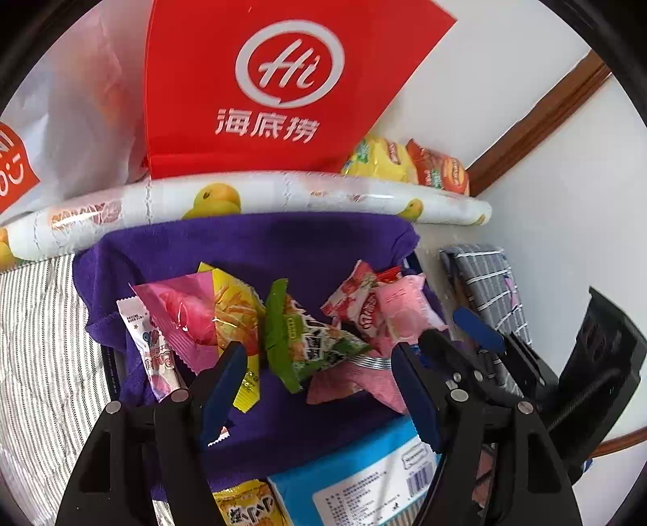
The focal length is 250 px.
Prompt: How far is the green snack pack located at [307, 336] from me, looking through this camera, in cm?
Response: roughly 14.0 centimeters

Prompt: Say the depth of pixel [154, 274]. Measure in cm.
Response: roughly 17.9 centimeters

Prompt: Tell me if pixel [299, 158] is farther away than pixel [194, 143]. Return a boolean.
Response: true

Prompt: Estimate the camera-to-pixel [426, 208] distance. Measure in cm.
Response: roughly 32.0 centimeters

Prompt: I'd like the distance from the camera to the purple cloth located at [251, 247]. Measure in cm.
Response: roughly 22.6 centimeters

